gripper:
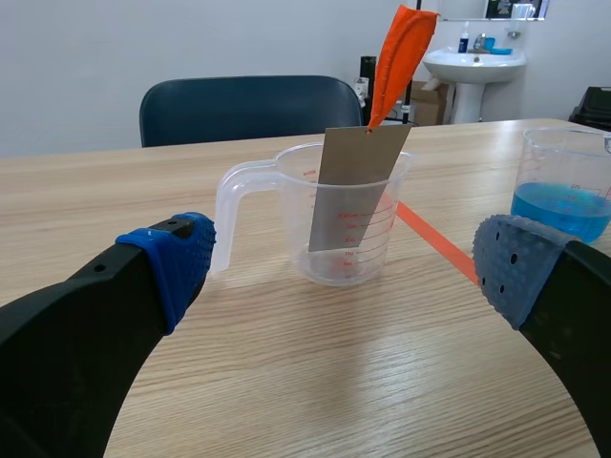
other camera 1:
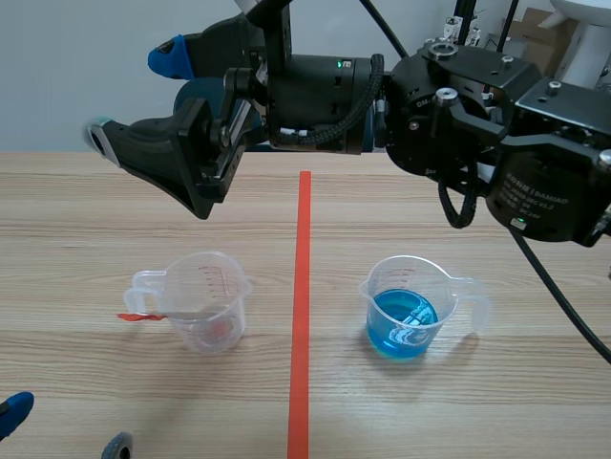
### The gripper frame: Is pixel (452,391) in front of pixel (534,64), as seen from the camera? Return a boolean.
true

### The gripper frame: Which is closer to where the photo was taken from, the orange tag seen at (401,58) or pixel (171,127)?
the orange tag seen at (401,58)

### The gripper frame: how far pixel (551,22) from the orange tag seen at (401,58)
2.680m

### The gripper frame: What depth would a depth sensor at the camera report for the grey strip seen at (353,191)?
0.220m

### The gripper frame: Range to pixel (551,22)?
2.140m

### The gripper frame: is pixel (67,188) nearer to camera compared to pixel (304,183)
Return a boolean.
false

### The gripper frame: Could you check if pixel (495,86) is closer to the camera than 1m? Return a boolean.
false

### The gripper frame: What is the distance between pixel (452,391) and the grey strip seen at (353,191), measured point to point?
0.123m

